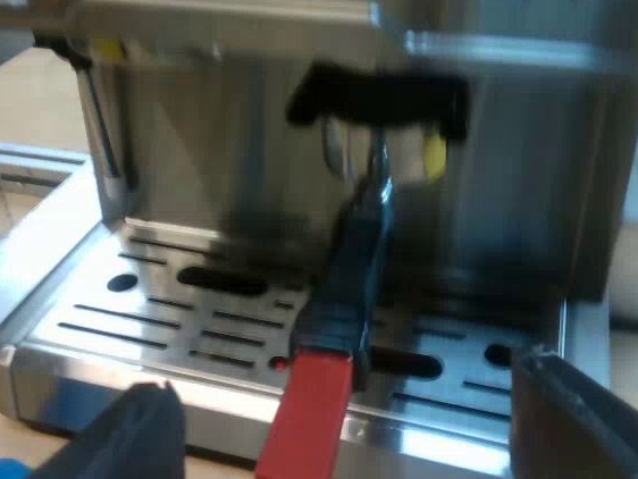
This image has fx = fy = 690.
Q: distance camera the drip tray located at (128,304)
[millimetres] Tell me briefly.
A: The estimated depth of the drip tray located at (128,304) from the camera is 397mm.
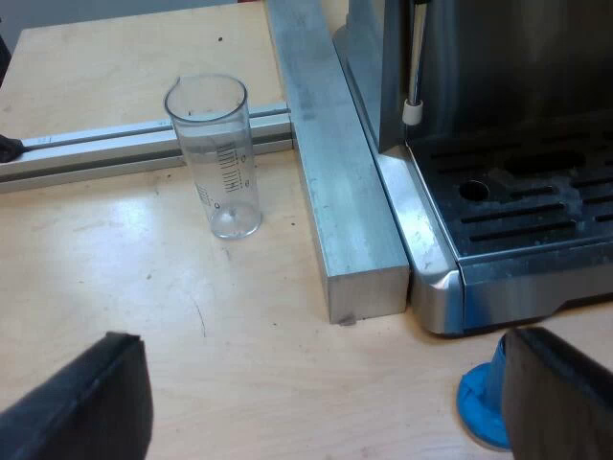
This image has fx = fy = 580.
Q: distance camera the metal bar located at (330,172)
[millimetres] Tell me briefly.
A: The estimated depth of the metal bar located at (330,172) from the camera is 407mm.
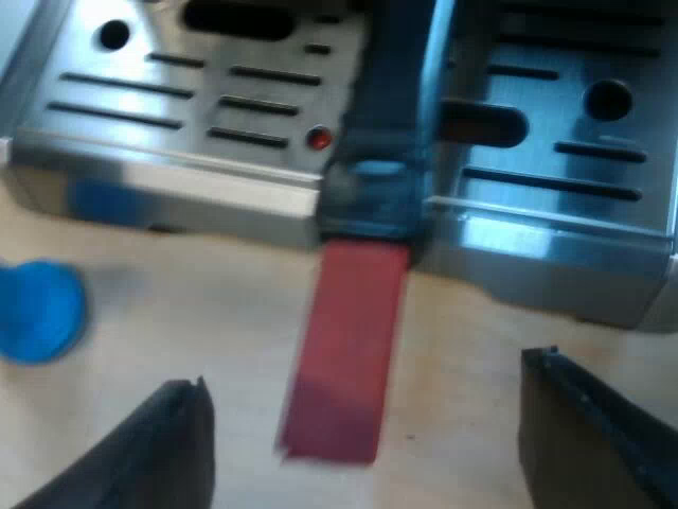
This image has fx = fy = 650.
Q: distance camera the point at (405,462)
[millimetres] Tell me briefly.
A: The estimated depth of the point at (405,462) from the camera is 275mm.
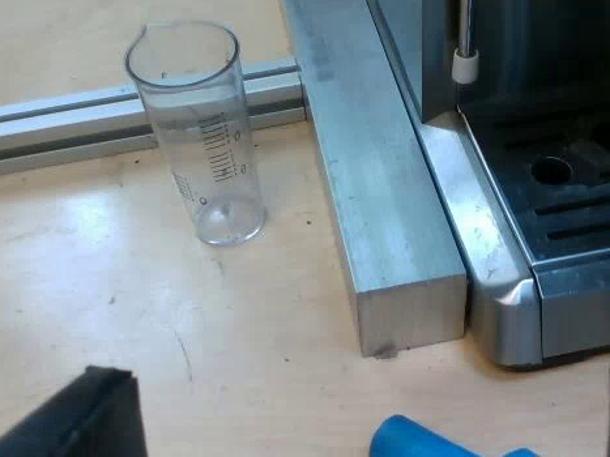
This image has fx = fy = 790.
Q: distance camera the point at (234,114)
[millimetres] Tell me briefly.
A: The estimated depth of the point at (234,114) from the camera is 382mm.
